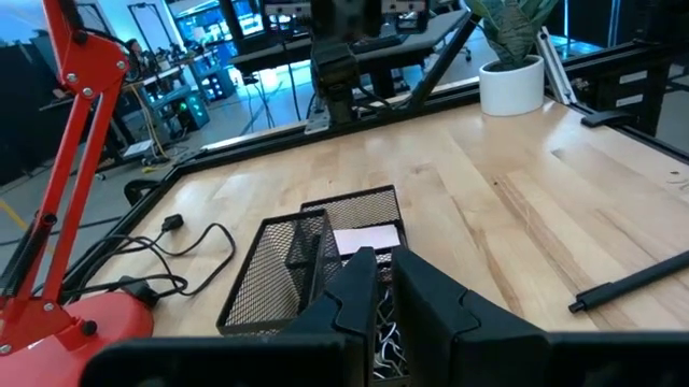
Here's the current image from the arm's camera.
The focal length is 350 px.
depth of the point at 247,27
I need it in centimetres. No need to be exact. I'd say 127 centimetres.
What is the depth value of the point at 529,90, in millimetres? Looks like 544 millimetres.
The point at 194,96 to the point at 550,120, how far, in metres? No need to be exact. It comes to 4.38 metres.
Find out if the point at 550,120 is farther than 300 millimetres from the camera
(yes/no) Yes
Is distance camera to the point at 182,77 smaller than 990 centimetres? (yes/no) Yes
